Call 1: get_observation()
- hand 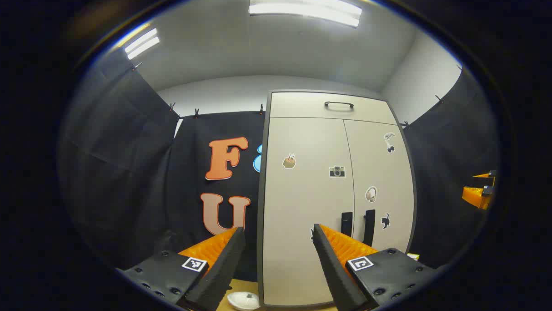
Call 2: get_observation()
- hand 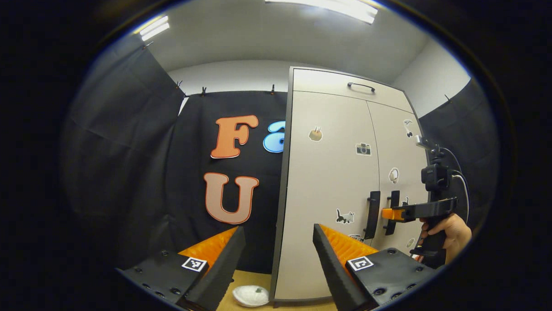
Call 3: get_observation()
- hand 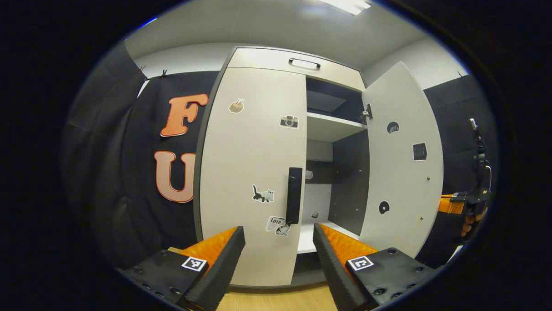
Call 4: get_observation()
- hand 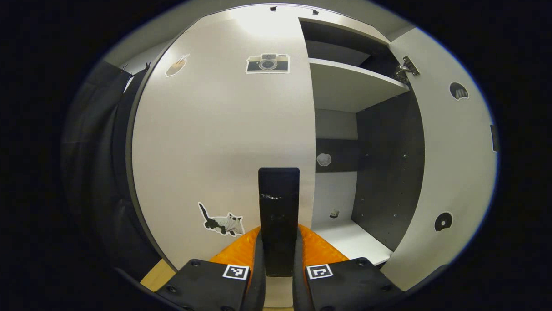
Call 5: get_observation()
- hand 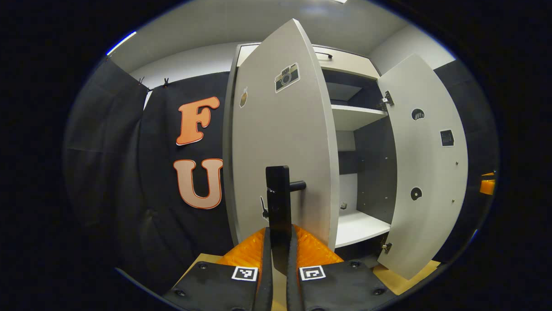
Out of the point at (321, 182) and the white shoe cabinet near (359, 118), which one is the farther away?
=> The white shoe cabinet near (359, 118)
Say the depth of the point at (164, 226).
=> ~0.584 m
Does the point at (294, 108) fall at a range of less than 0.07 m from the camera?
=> No
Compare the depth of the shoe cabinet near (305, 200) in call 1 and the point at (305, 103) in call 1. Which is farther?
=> The point at (305, 103) in call 1
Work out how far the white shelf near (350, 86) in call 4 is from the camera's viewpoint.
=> ~0.233 m
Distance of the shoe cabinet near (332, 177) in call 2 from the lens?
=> ~0.330 m
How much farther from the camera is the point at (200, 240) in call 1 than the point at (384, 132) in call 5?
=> 0.279 m
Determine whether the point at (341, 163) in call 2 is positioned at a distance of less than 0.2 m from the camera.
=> No
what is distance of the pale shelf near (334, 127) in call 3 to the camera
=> ~0.468 m
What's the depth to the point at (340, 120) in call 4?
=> ~0.438 m
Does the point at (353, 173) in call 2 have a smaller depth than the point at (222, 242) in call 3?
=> No
